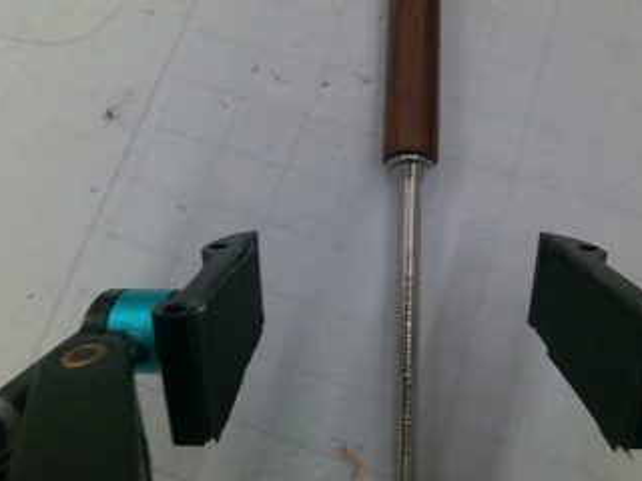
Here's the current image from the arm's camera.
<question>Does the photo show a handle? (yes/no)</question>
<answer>yes</answer>
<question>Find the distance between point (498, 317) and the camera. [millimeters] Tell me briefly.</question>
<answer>The depth at point (498, 317) is 128 mm.</answer>
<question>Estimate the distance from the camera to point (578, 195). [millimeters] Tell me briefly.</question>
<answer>Point (578, 195) sits 132 mm from the camera.</answer>
